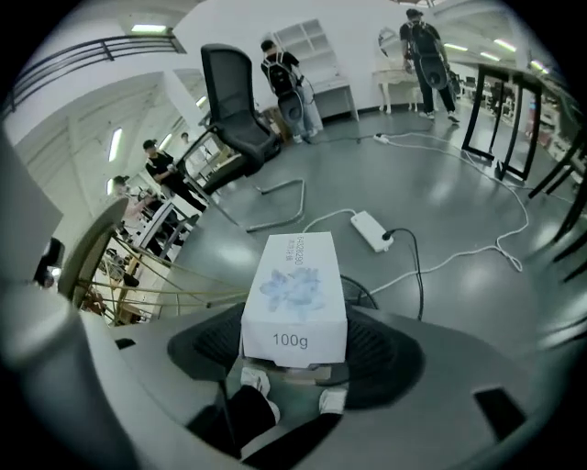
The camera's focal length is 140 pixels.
From the viewpoint of this shot, is the surface at (276, 117) under 3.4 m away? -> yep
Is the power strip located at (371, 230) farther from the camera than the surface at (252, 262)? -> nope
Tell me whether the surface at (419, 234) is closer to the camera than the surface at (373, 137). -> yep
